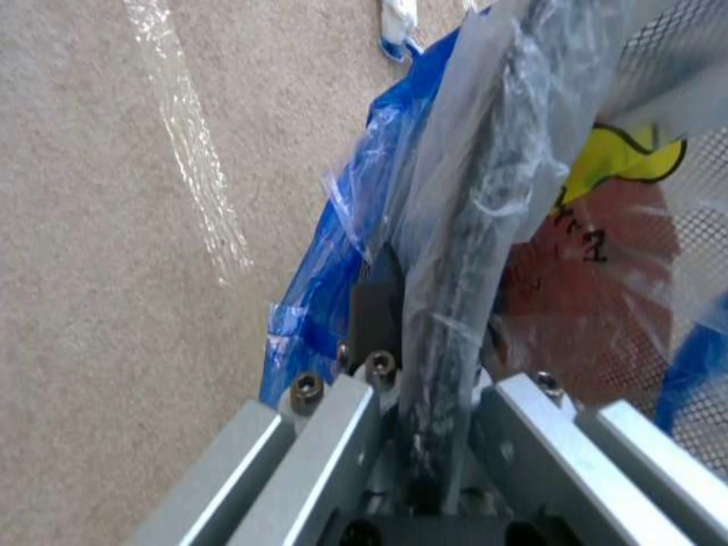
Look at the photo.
(1) the point at (230, 241) further from lens than the point at (71, 296)
Reply YES or NO.
Solution: YES
(2) I'd like to know which is nearer the camera: the point at (33, 337) or the point at (315, 321).
Solution: point at (315, 321)
(3) What is the depth value of the point at (477, 257), in m?
Solution: 0.084
(4) Would you say the point at (381, 183) lies more than 0.08m from where the camera is? Reply YES or NO.
Solution: YES
(5) Distance of the point at (440, 29) from the lens, in m?
Solution: 0.647
